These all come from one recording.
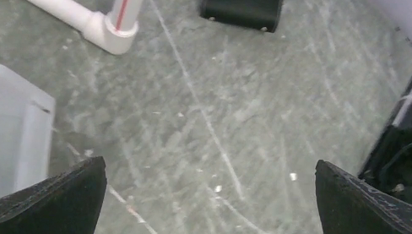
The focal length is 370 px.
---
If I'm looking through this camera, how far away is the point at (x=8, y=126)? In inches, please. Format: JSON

{"estimate_in": 13.4}

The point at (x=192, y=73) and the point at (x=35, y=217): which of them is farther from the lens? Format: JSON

{"estimate": "point at (x=192, y=73)"}

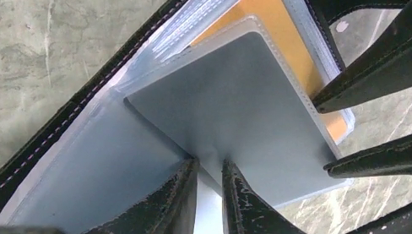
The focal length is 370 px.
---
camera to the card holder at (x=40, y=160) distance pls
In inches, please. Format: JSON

{"estimate_in": 4.6}

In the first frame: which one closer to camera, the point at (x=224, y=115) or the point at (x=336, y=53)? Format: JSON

{"estimate": "point at (x=224, y=115)"}

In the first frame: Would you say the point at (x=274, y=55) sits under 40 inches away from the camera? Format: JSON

{"estimate": true}

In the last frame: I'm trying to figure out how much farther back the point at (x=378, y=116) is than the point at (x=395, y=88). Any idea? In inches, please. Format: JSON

{"estimate_in": 3.1}

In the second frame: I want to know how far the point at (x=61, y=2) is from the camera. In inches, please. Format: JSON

{"estimate_in": 4.6}

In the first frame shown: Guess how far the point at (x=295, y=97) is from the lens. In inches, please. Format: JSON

{"estimate_in": 20.0}

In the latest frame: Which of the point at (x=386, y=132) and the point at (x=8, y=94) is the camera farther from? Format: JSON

{"estimate": "point at (x=386, y=132)"}

